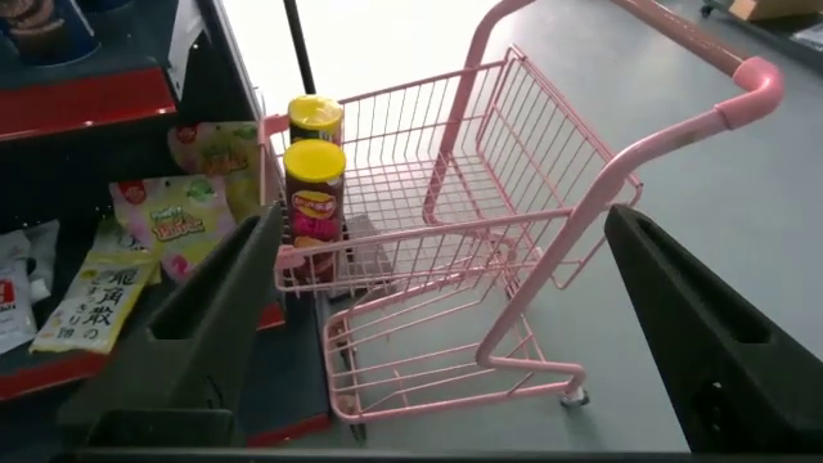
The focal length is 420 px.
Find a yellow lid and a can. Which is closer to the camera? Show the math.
Yellow lid: at (315, 156), depth ≈ 46.9 cm
Can: at (315, 111), depth ≈ 53.1 cm
Comparison: 46.9 < 53.1
Answer: yellow lid
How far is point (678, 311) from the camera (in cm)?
8.7
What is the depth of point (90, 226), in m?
0.816
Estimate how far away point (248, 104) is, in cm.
74.1
